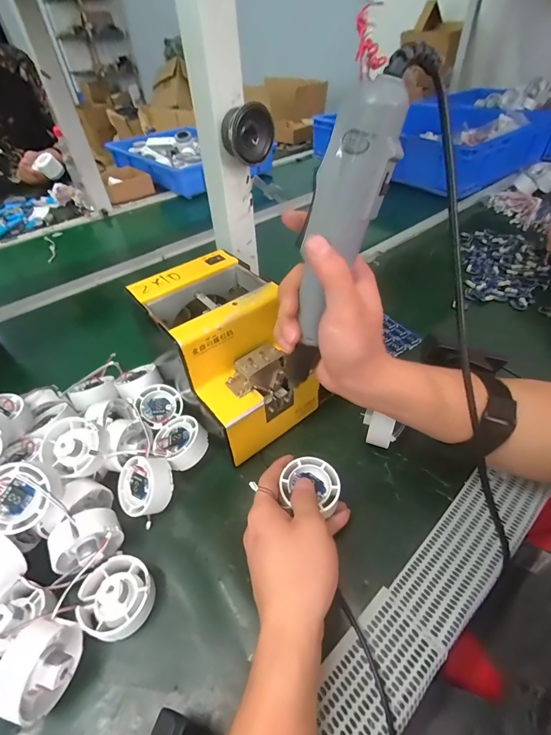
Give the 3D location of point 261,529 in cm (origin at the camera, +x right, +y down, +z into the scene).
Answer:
(-1.0, 12.1, 25.6)

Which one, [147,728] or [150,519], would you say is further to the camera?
[150,519]

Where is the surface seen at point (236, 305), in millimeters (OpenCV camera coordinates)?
(-38, -60, 334)

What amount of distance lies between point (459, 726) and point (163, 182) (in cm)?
130.5

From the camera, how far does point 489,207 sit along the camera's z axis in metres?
0.824

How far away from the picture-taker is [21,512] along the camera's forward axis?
0.279 meters

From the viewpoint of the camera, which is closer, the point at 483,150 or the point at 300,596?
the point at 300,596

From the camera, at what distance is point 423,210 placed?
106.5 cm

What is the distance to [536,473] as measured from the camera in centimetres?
29.0

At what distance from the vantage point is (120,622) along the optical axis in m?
0.266

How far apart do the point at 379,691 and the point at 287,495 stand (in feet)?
0.471

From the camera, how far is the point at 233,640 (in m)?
0.258

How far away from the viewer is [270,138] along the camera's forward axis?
357 millimetres

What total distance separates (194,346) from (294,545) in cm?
18.4

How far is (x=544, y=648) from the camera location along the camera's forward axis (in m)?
0.387

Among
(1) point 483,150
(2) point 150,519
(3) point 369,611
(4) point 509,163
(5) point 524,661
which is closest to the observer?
(3) point 369,611

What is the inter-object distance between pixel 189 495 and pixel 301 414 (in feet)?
0.478

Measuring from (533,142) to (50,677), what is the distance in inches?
54.35

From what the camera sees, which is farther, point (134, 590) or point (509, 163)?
point (509, 163)

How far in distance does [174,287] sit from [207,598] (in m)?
0.291

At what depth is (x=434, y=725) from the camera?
341 millimetres

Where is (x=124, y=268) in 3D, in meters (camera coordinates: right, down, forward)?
(-0.323, -0.211, 0.732)

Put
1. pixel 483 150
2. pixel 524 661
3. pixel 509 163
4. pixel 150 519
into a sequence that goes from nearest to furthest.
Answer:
pixel 150 519, pixel 524 661, pixel 483 150, pixel 509 163
